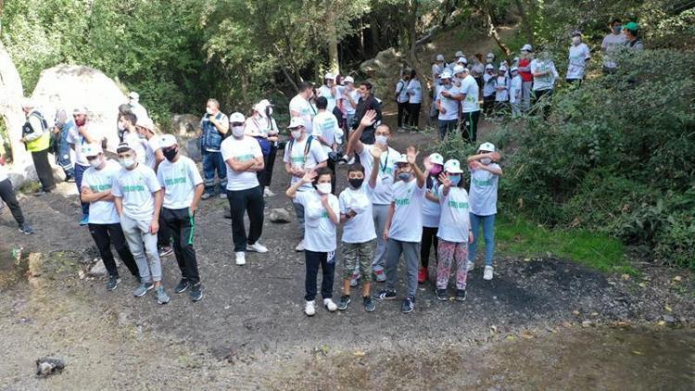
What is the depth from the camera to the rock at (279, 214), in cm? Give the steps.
Edges: (268, 216), (290, 216)
Real span parallel to the image plane ≈ 36.1 cm
Span in the image = 290 - 268 = 22 px
Focal length ≈ 550 px
Distance from the camera = focal length · real span / span in the image = 550 · 36.1 / 22 = 902.5 cm
